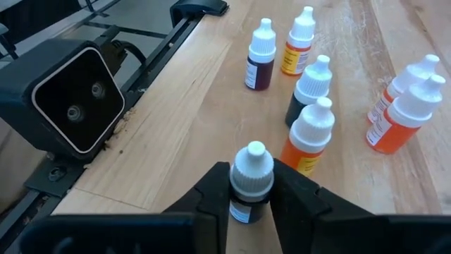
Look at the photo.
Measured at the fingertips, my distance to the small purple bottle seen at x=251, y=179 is 3.0 cm.
